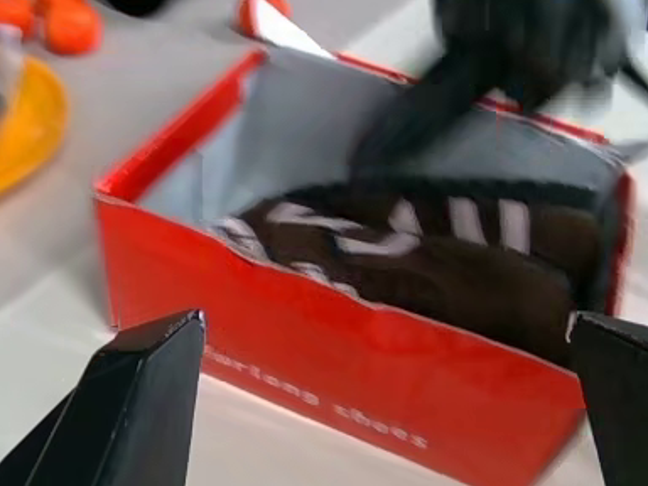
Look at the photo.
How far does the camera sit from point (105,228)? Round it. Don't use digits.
Twenty-four centimetres
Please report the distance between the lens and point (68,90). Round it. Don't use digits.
Forty-three centimetres
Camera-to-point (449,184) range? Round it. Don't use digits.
Twenty-seven centimetres
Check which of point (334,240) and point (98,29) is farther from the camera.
Point (98,29)
